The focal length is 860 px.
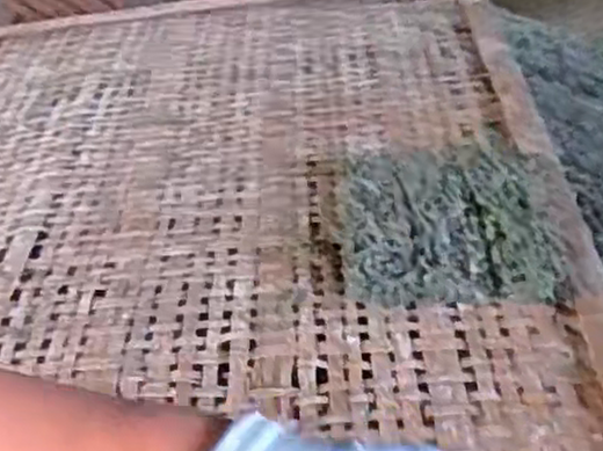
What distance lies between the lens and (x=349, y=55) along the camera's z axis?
110.1cm

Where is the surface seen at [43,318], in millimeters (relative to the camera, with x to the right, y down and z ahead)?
(-222, 79, 725)

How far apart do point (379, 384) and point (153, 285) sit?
0.745 ft

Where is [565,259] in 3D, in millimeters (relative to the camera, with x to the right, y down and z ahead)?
(216, 29, 720)

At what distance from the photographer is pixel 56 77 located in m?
1.166

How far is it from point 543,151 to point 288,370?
38.5 cm

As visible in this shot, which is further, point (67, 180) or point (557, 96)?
point (557, 96)

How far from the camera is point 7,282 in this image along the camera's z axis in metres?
0.775

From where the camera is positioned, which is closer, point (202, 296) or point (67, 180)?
point (202, 296)

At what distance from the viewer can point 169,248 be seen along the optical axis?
792 millimetres

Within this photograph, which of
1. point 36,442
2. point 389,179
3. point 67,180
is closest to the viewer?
point 36,442

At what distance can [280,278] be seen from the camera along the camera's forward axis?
734mm

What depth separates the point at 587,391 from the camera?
2.038 feet

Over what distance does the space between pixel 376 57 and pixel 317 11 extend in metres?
0.184

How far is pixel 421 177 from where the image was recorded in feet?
2.680

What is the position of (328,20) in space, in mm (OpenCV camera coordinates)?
(36, -280, 1229)

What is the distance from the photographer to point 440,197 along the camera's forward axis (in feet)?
2.574

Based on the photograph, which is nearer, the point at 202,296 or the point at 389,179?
the point at 202,296

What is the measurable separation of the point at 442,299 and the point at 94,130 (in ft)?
1.698

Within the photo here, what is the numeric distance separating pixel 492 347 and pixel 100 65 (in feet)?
2.365

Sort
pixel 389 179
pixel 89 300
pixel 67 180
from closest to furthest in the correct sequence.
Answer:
1. pixel 89 300
2. pixel 389 179
3. pixel 67 180

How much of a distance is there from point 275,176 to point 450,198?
0.627 feet

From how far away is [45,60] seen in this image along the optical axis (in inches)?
47.59
